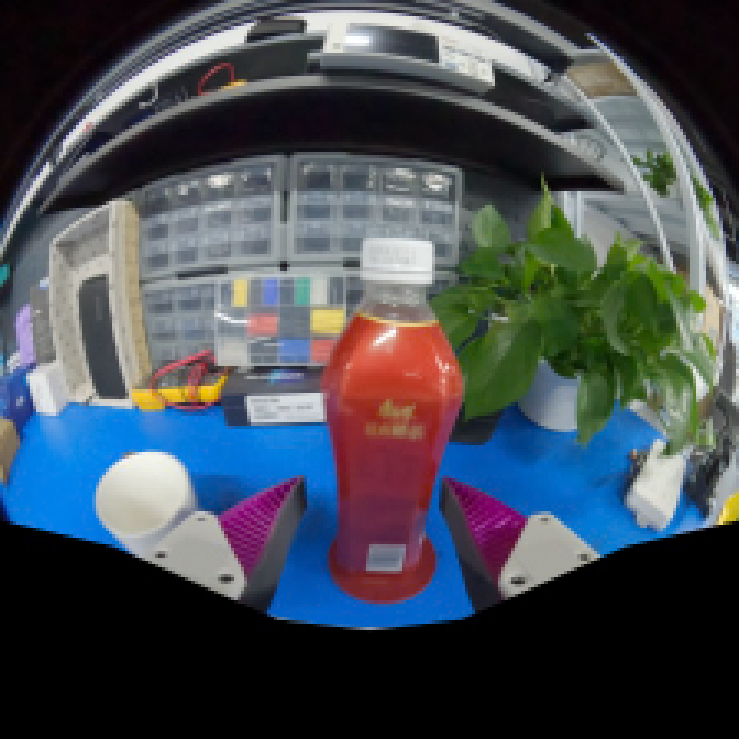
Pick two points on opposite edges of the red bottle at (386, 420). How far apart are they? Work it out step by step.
Physical size ≈ 5.3 cm
Opposite edges: (328, 420), (453, 420)
Size in the image = 453 − 328 = 125 px
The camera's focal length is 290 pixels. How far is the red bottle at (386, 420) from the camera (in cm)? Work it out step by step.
Distance = focal length × physical size / size in the image = 290 × 5.3 / 125 = 12.3 cm
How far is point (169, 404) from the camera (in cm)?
36.7
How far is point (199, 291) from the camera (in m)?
0.402
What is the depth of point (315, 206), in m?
0.382
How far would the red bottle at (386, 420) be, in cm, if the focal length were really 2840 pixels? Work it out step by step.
Distance = focal length × physical size / size in the image = 2840 × 5.3 / 125 = 120.4 cm
